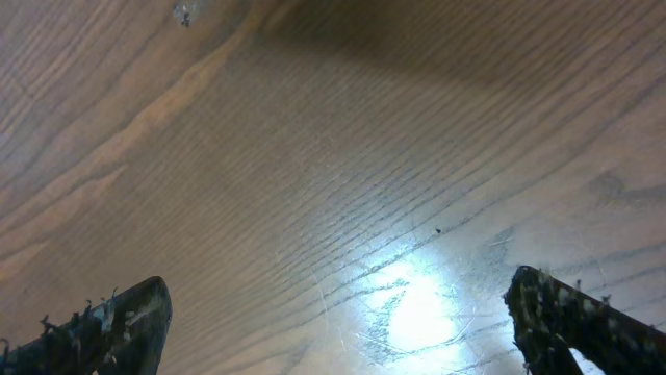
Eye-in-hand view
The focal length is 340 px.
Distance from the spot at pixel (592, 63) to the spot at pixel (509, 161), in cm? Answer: About 6.4 cm
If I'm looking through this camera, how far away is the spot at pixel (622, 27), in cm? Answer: About 16.9 cm
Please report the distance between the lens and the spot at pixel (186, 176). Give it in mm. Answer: About 234 mm
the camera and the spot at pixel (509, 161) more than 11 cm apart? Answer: Yep
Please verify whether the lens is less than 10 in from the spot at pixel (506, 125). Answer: Yep
